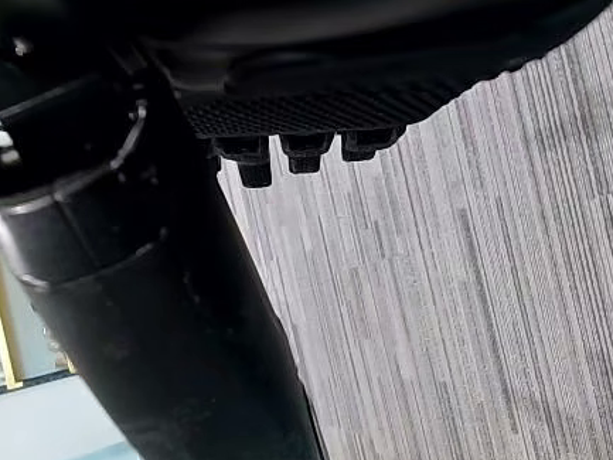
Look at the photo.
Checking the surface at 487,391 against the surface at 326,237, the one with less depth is the surface at 487,391.
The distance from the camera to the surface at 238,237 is 66 mm.
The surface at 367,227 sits 1003 mm from the camera.
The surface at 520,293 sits 729 mm from the camera.
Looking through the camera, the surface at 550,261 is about 689 mm away.
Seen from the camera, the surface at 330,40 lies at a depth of 60 mm.
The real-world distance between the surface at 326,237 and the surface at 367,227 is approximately 155 mm.
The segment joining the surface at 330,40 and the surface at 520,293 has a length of 762 mm.
